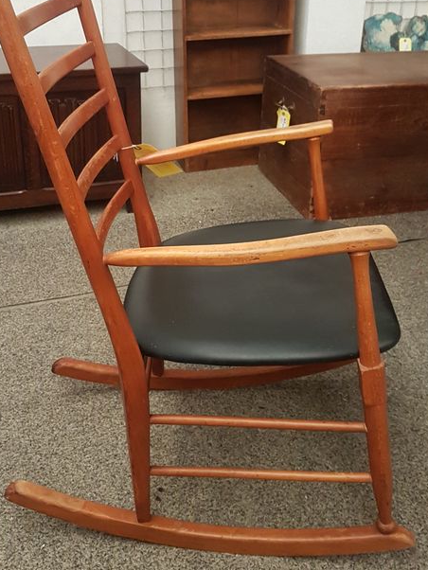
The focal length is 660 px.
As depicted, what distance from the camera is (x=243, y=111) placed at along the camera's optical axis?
2.88 metres

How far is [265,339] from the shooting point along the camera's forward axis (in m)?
1.04

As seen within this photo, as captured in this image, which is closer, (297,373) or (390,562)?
(390,562)

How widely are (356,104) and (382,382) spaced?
138 cm

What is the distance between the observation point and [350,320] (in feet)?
3.49

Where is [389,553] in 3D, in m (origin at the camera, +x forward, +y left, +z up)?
(1.19, -0.30, -0.46)

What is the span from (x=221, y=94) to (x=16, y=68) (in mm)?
1928

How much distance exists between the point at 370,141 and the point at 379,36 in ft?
2.92

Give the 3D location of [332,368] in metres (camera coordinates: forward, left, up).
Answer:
(1.59, -0.28, -0.20)

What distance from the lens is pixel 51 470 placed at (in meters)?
1.35

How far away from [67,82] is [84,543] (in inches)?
59.7

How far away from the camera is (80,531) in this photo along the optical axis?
48.4 inches

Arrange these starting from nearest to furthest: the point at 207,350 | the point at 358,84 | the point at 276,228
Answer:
the point at 207,350 → the point at 276,228 → the point at 358,84

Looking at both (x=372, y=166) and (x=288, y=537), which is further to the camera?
(x=372, y=166)

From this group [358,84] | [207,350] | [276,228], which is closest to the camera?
[207,350]

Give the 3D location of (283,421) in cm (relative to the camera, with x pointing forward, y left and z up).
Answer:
(113, -12, -23)

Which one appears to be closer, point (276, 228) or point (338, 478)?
point (338, 478)

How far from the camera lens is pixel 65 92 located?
2.19m

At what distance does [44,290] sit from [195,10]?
1.39 meters

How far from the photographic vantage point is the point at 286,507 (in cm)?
128

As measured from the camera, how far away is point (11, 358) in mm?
1668

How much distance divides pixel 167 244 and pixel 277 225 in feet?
0.76

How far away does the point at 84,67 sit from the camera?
2.17 m
